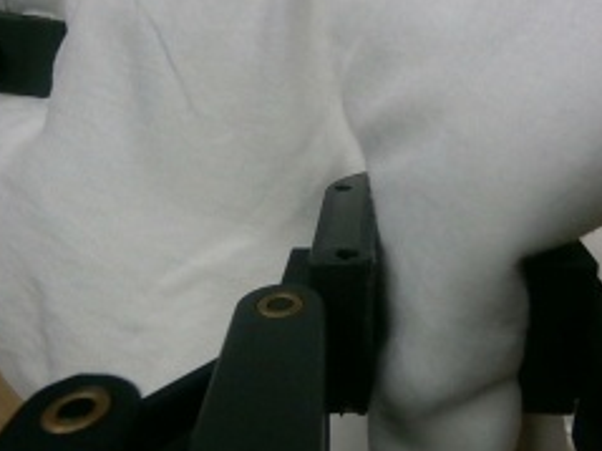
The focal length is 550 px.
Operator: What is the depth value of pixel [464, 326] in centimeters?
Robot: ~7.2 centimeters
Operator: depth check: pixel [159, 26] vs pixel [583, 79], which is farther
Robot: pixel [159, 26]
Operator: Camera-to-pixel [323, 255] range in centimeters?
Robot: ~7.2 centimeters
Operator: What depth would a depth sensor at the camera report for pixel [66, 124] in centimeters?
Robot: ~14.5 centimeters
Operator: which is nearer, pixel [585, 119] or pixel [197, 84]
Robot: pixel [585, 119]
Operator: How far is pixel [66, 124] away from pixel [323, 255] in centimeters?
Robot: ~9.9 centimeters
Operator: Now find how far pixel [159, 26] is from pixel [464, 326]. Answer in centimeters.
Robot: ~9.3 centimeters
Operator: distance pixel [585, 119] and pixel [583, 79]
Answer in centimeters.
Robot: ~0.5 centimeters
